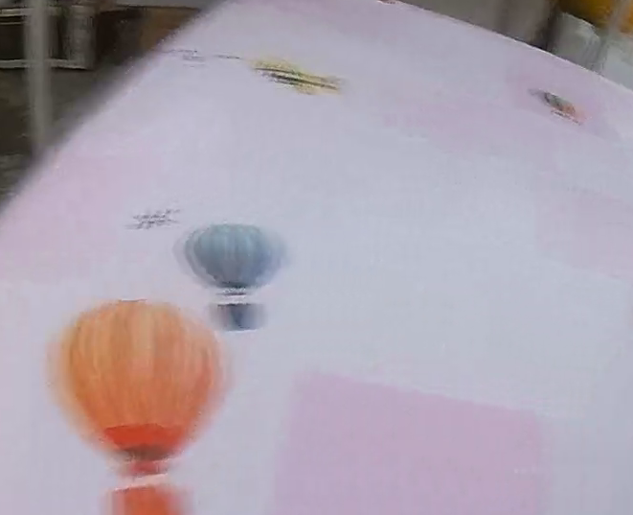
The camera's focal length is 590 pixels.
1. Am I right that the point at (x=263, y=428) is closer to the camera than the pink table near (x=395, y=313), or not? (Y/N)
Y.
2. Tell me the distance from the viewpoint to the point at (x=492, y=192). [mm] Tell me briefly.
It's 333 mm away.
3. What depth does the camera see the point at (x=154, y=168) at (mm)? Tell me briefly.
Around 304 mm.
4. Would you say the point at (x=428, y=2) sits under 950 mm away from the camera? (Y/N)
N.
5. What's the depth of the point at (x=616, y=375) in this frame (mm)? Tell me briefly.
It's 230 mm away.
